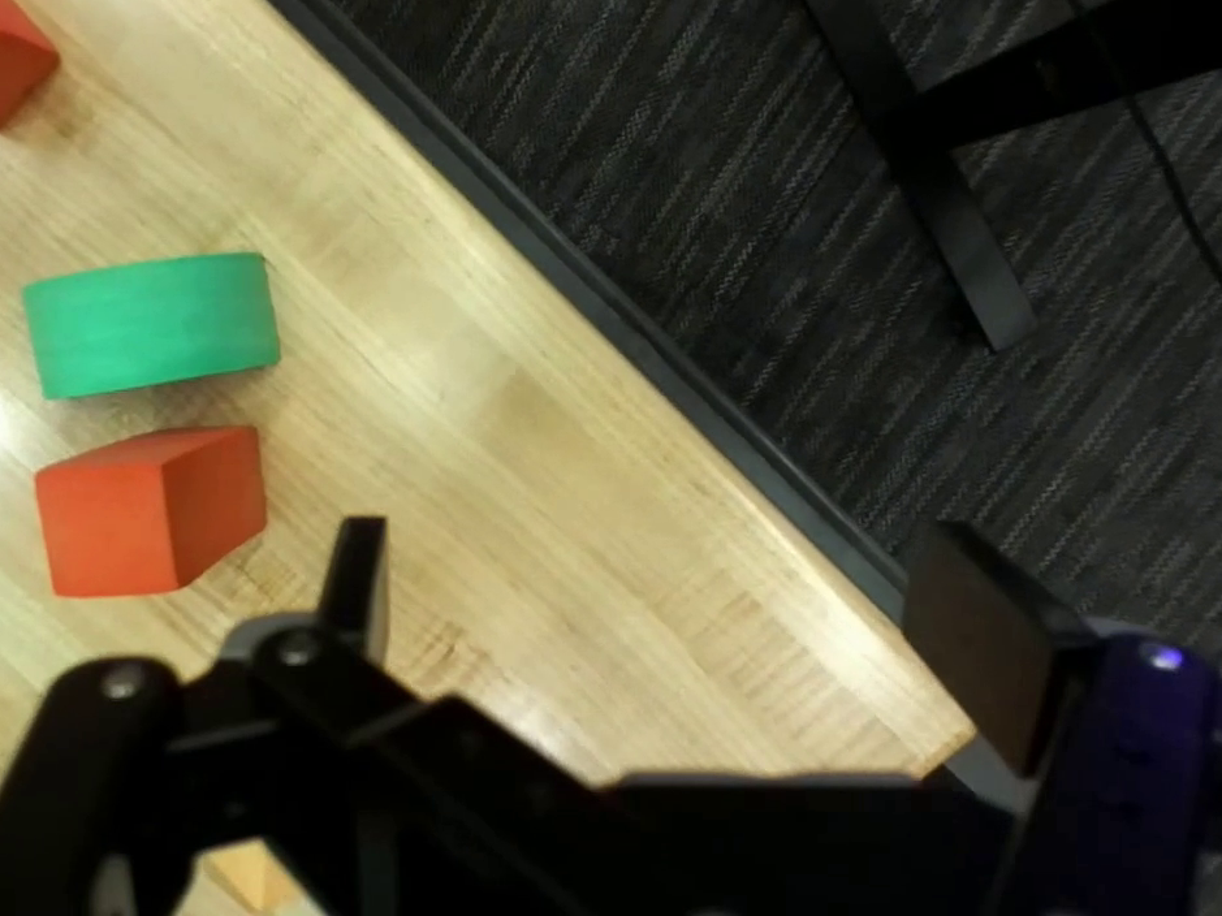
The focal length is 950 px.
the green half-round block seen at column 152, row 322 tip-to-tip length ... 0.075 m.
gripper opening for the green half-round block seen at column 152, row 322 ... 0.036 m.
